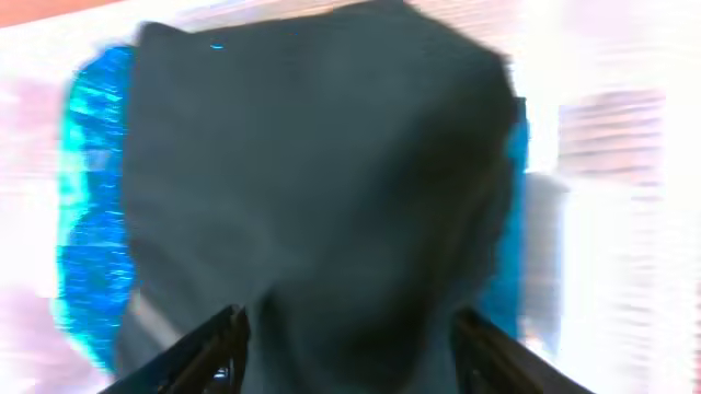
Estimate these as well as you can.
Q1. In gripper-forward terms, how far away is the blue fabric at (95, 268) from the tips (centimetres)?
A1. Estimated 10.3 cm.

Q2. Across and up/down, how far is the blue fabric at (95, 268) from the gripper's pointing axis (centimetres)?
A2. Move 15.4 cm left and 5.8 cm down.

